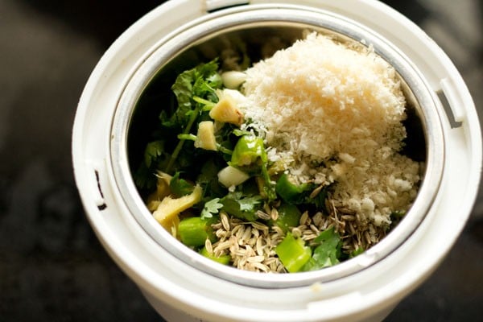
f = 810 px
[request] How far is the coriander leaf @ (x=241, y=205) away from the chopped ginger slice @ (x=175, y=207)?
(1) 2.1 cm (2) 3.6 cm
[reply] 1
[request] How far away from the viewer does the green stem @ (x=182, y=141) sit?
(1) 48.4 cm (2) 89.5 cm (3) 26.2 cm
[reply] 3
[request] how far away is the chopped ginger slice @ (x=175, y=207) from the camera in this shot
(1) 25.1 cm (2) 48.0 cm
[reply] 1
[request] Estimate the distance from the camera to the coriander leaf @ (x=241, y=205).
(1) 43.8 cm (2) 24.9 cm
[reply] 2
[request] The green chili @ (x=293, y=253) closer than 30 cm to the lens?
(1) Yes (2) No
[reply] 1
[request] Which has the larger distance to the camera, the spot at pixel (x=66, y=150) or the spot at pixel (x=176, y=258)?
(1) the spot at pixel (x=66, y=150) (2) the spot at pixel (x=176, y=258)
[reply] 1
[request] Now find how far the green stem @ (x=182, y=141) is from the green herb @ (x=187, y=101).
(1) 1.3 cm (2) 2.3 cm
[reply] 1
